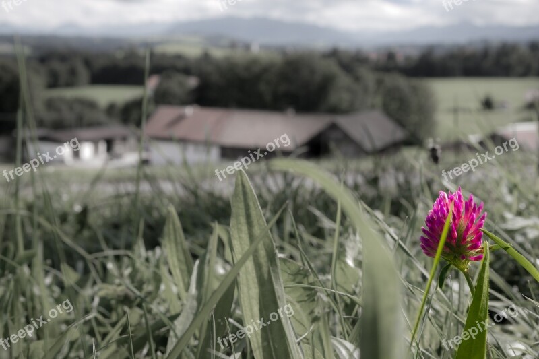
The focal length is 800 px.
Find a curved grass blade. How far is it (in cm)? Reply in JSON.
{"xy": [432, 274], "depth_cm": 32.3}
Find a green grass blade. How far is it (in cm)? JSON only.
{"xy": [260, 277], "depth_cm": 32.9}
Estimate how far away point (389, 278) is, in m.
0.32
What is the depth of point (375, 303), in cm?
32.0
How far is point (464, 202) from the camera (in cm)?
32.8
